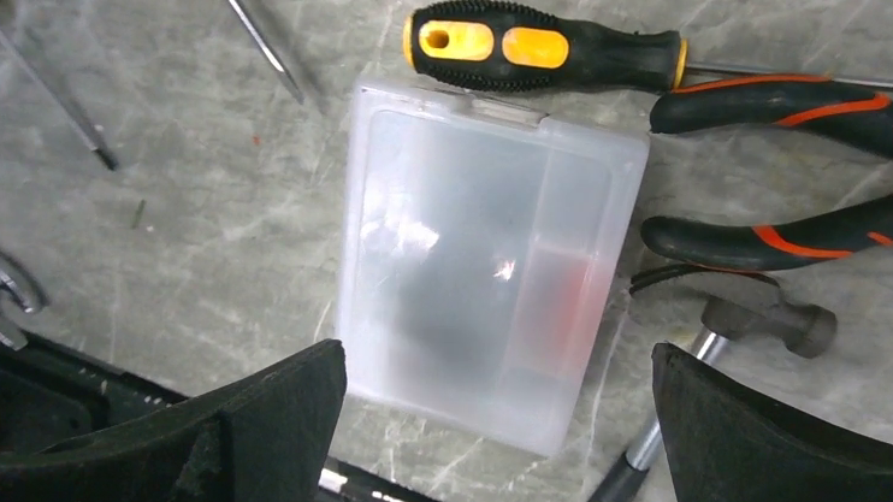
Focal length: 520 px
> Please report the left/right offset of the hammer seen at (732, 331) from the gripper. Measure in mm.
78 mm right
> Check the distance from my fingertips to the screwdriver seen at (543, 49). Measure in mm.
~88 mm
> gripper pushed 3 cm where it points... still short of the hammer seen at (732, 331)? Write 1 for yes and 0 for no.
0
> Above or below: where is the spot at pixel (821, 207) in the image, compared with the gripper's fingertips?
above
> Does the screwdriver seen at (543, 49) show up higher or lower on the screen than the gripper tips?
higher
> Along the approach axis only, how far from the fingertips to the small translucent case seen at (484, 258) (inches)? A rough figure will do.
~1 in
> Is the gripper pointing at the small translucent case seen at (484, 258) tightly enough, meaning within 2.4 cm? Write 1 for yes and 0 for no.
1
